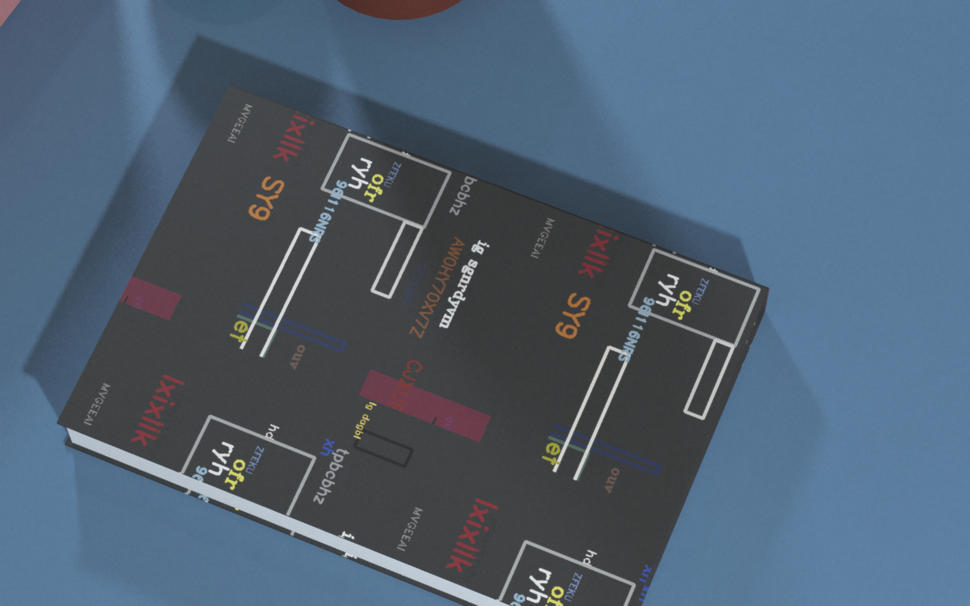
Is the point at (x=701, y=48) less than 48 cm away from where the picture was taken? Answer: no
Can you tell how far the book near (x=414, y=366) is from the camera? Answer: It's 96.5 cm away.
How far does the camera sit from the point at (x=474, y=276)? Answer: I'd estimate 97.8 cm.
Tell me the distance from the viewpoint to the point at (x=579, y=384). Answer: 96.2 cm, roughly.
Tell me the distance from the viewpoint to the point at (x=645, y=204). Answer: It's 101.0 cm away.
